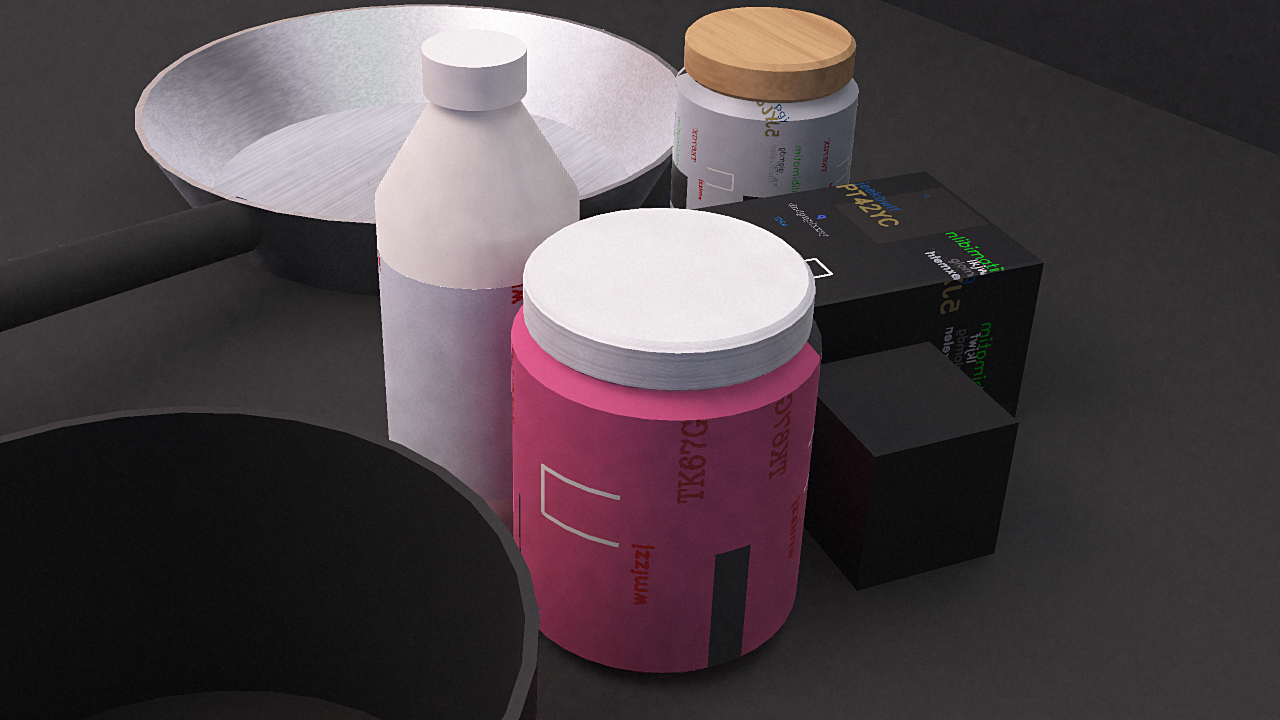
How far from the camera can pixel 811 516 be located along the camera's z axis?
0.517m

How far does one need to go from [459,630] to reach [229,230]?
0.257 m

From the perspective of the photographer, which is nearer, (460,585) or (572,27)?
(460,585)

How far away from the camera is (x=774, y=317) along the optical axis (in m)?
0.416

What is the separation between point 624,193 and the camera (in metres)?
0.643

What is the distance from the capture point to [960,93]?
843mm

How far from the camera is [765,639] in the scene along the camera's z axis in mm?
467

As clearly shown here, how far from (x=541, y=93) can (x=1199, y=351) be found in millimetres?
338

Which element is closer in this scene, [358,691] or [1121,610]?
[358,691]

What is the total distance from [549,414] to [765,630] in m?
0.096

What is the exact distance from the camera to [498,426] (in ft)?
1.614

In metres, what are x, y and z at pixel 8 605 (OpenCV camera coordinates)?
(-0.159, 0.062, 0.406)

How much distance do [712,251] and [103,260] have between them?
22.9cm

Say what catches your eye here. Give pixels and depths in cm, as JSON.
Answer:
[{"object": "bottle", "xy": [464, 256], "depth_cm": 46.0}, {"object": "pan", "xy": [336, 143], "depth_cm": 75.6}]

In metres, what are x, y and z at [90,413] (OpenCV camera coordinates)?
(-0.193, 0.019, 0.566)

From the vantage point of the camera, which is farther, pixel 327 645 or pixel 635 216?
pixel 635 216

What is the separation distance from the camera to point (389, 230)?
1.538ft

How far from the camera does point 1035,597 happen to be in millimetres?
497
